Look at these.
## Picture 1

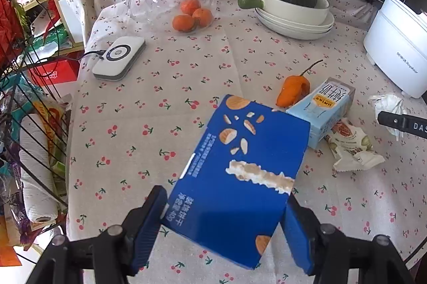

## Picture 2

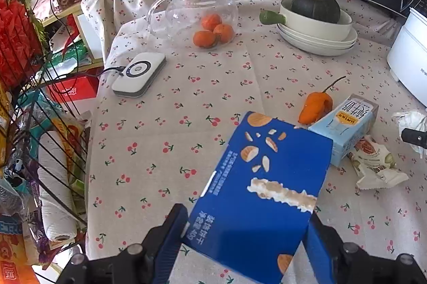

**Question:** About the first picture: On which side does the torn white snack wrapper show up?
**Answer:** right

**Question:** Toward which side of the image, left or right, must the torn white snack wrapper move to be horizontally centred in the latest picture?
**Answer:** left

